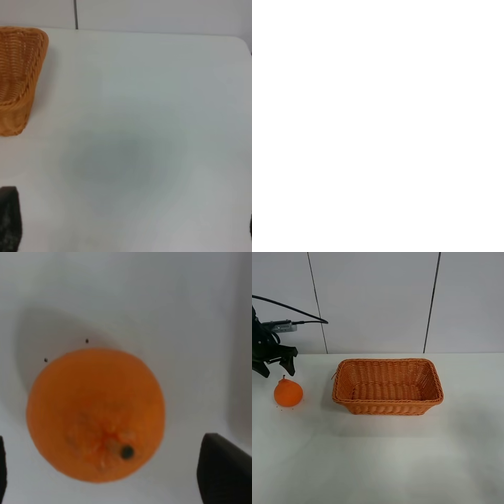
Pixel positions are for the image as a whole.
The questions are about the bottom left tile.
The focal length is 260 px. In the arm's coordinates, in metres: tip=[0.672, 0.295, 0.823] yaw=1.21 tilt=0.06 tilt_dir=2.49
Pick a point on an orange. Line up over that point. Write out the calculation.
Orange: pixel (96, 414)
Where the gripper would land: (100, 433)
Gap right in the picture ≈ -0.002 m
Gap up in the picture ≈ 0.009 m
Picture right, in the arm's axes = (cos(yaw), sin(yaw)) = (cos(1.21), sin(1.21)) = (0.353, 0.936)
Picture up, in the arm's axes = (-sin(yaw), cos(yaw)) = (-0.936, 0.353)
Move = gap right * picture right + gap up * picture up = -0.002 * (0.353, 0.936) + 0.009 * (-0.936, 0.353) = (-0.009, 0.001) m
Target = tip + move = (0.672, 0.295) + (-0.009, 0.001) = (0.663, 0.296) m
Length of the move = sqrt((-0.009)^2 + 0.001^2) = 0.009 m
Lined up before moving (within 0.02 m)? 0.009 < 0.02, so yes
